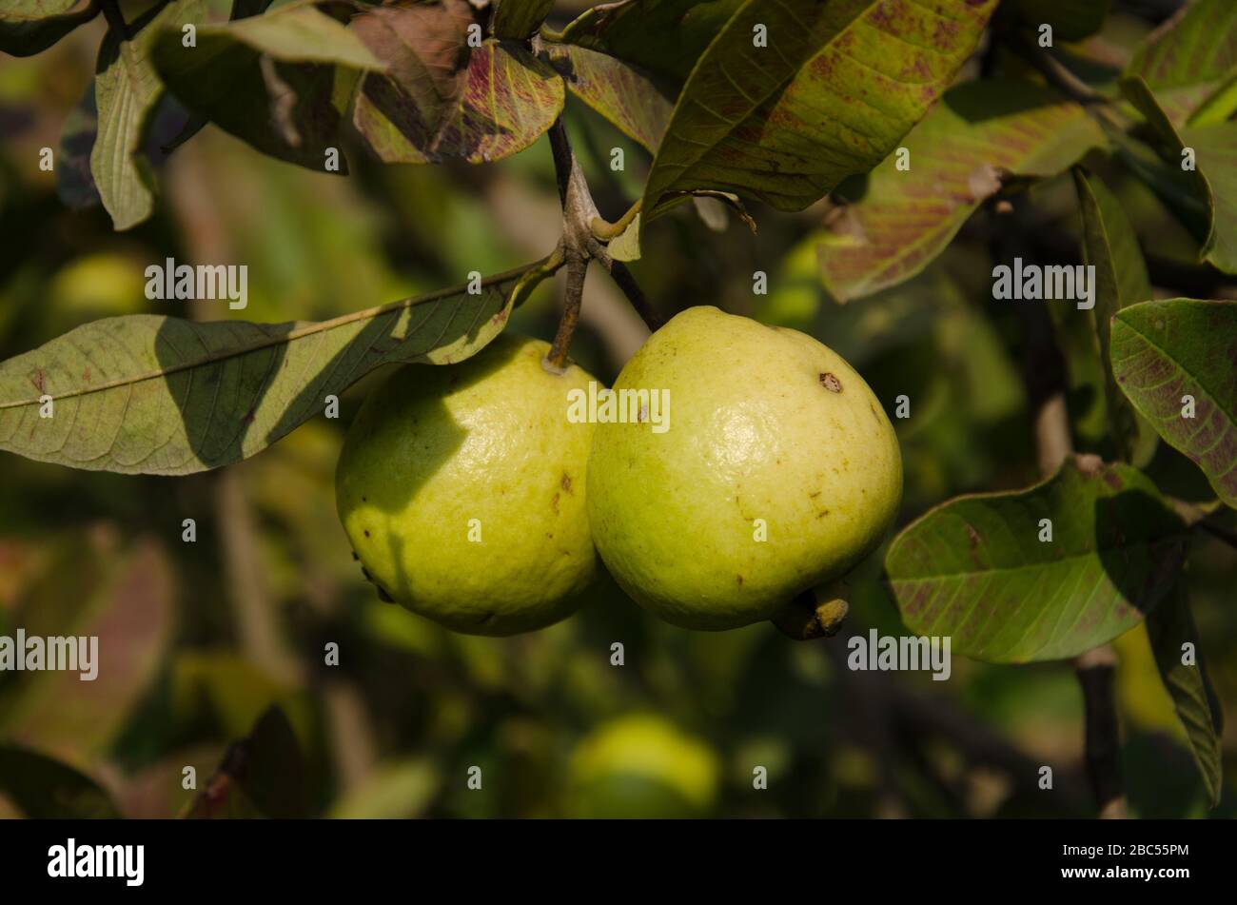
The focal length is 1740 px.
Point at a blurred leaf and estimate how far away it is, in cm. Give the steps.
Pixel: (1035, 578)
Edge pixels: (897, 598), (1184, 533)
Apparent size = √((1184 − 897)² + (598 − 533)²) = 294 px
True size ≈ 6.6 cm
Depth = focal length × true size / apparent size = 1740 × 6.6 / 294 = 39.1 cm
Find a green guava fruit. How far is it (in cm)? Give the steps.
Pixel: (738, 472)
Edge pixels: (632, 596), (837, 356)
Apparent size = √((837 − 632)² + (596 − 356)²) = 316 px
True size ≈ 6.3 cm
Depth = focal length × true size / apparent size = 1740 × 6.3 / 316 = 34.7 cm
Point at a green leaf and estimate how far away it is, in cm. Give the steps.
Pixel: (1113, 298)
Edge pixels: (1099, 180), (1138, 463)
Apparent size = √((1138 − 1099)² + (463 − 180)²) = 286 px
True size ≈ 6.5 cm
Depth = focal length × true size / apparent size = 1740 × 6.5 / 286 = 39.5 cm
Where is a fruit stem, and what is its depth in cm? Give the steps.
Pixel: (585, 245)
Edge pixels: (560, 116), (565, 366)
Apparent size = √((565 − 560)² + (366 − 116)²) = 250 px
True size ≈ 5.2 cm
Depth = focal length × true size / apparent size = 1740 × 5.2 / 250 = 36.2 cm
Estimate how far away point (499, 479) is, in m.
0.365
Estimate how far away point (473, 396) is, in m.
0.373
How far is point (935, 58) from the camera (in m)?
0.326
